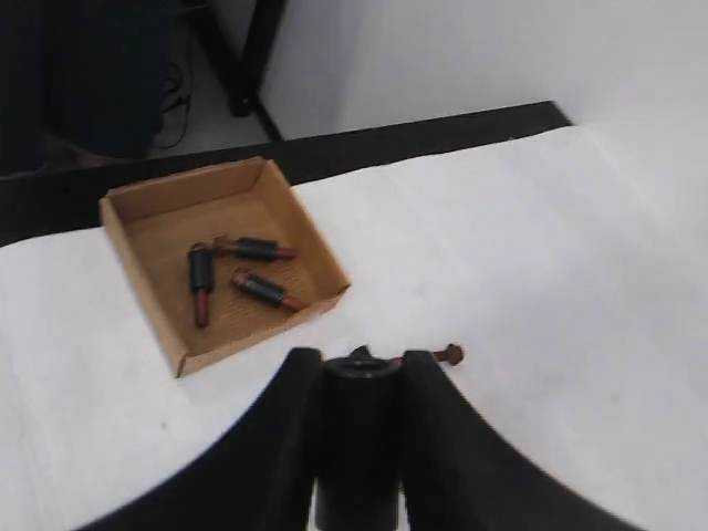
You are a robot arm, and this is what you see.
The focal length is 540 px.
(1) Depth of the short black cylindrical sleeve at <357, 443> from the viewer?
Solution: 4.0 in.
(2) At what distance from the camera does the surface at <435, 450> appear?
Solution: 3.1 in.
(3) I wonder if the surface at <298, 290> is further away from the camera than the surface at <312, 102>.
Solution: No.
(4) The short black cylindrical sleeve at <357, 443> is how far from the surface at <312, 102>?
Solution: 54.6 in.
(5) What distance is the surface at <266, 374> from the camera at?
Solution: 18.2 in.
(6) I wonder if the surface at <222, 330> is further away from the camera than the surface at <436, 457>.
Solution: Yes.
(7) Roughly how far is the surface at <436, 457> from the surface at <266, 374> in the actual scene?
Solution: 15.8 in.
